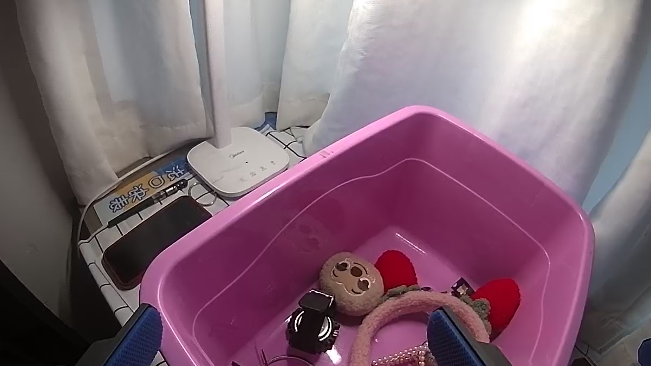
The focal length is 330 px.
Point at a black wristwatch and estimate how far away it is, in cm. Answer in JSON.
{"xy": [313, 323], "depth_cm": 31.4}
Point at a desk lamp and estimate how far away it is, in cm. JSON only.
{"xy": [239, 169], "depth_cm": 51.4}
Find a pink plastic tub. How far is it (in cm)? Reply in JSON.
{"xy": [566, 220], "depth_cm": 25.6}
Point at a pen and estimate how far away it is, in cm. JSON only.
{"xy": [148, 202], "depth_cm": 48.1}
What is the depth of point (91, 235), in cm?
43.8
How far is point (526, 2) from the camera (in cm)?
22.4
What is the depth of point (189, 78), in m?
0.450
